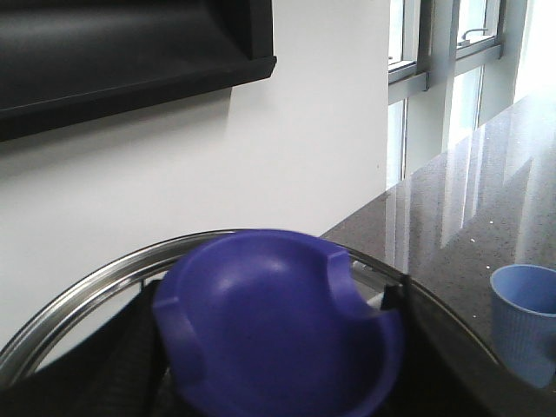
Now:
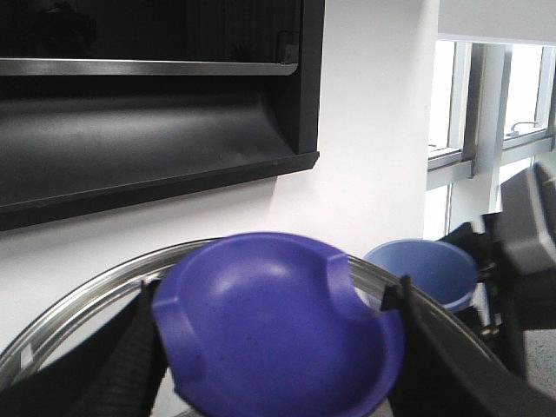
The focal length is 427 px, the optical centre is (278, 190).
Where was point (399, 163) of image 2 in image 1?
[360, 71]
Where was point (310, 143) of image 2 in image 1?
[265, 46]
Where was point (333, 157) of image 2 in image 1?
[290, 67]
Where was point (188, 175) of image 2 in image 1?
[124, 87]
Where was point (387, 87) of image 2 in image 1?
out of view
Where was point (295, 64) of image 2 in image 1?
out of view
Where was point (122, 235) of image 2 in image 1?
[57, 168]
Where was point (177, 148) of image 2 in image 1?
[106, 56]
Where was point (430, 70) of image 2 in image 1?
out of view
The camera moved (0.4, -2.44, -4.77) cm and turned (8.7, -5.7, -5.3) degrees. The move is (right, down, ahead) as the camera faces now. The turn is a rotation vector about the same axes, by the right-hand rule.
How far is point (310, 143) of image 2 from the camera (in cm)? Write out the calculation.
In image 1: (265, 46)
Lens distortion: small
Without the rotation = (265, 46) rotated by (-8.7, 5.7, 5.3) degrees = (317, 116)
Parallax in y = 116 - 143 = -27 px
Pixels from centre = 116 - 190 = -74 px
Depth = (focal length * move down - pixels from centre * move ahead) / parallax = (427 * (-2.44) - (-74) * (-4.77)) / (-27) = (-1041.88 - 352.98) / (-27) = -1394.86 / (-27) = 51.7 cm
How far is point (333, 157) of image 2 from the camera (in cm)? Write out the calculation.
In image 1: (290, 67)
Lens distortion: small
Without the rotation = (290, 67) rotated by (-8.7, 5.7, 5.3) degrees = (340, 137)
Parallax in y = 137 - 157 = -20 px
Pixels from centre = 137 - 190 = -53 px
Depth = (focal length * move down - pixels from centre * move ahead) / parallax = (427 * (-2.44) - (-53) * (-4.77)) / (-20) = (-1041.88 - 252.81) / (-20) = -1294.69 / (-20) = 64.7 cm
